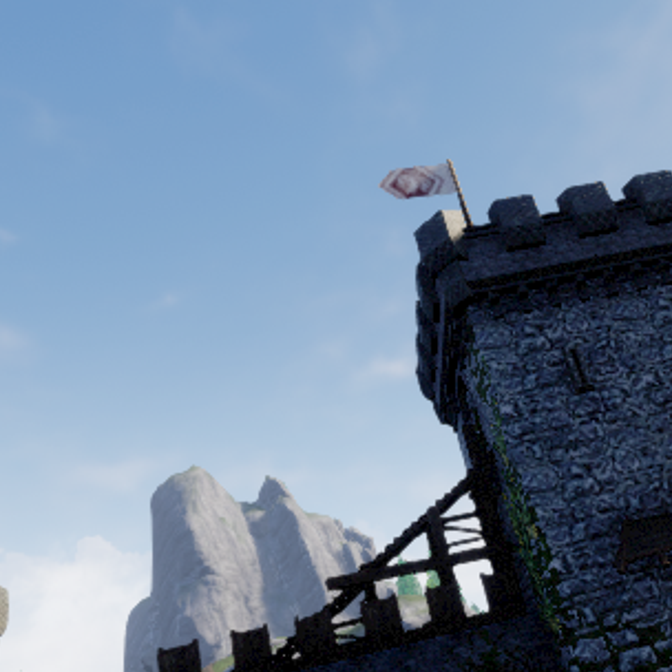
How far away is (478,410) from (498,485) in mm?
2868

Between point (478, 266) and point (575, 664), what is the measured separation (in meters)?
12.7

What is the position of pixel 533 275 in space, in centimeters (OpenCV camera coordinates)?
(667, -199, 2302)

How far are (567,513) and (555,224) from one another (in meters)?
10.1

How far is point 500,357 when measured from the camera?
72.6ft

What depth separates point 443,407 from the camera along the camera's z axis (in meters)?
30.9

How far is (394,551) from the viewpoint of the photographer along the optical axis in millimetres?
23531

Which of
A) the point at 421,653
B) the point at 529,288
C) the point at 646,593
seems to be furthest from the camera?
the point at 529,288

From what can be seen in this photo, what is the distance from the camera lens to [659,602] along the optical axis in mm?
17745

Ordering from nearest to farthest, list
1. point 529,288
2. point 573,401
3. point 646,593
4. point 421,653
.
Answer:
point 646,593 < point 421,653 < point 573,401 < point 529,288

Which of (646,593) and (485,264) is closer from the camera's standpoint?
(646,593)

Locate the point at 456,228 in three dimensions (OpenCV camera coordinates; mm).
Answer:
(4222, -3534, 23953)

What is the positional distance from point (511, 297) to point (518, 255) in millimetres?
1434

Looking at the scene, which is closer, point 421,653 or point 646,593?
point 646,593

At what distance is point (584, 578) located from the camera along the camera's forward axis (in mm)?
18348

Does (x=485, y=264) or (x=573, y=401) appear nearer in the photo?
(x=573, y=401)

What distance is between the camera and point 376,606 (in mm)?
21212

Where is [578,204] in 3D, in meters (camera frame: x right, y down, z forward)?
(8.30, -4.41, 23.54)

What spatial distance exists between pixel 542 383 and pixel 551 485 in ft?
11.0

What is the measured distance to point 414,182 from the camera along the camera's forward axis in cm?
2735

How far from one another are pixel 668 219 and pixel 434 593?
1482cm

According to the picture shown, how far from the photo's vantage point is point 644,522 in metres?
18.8

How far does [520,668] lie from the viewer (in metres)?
19.2
